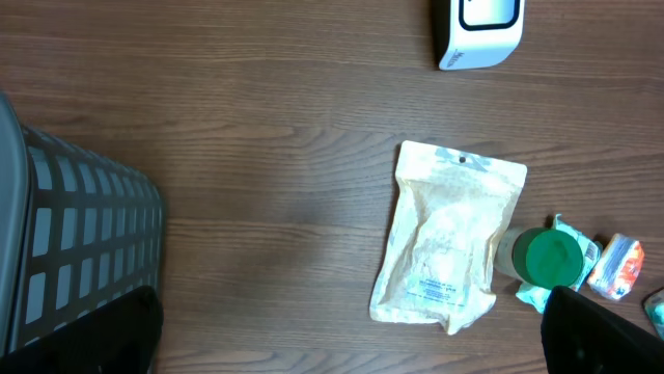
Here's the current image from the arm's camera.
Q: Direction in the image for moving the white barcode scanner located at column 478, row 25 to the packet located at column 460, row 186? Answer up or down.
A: down
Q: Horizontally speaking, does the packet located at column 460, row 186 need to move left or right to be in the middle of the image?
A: left
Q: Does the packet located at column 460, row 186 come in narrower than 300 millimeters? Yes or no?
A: Yes
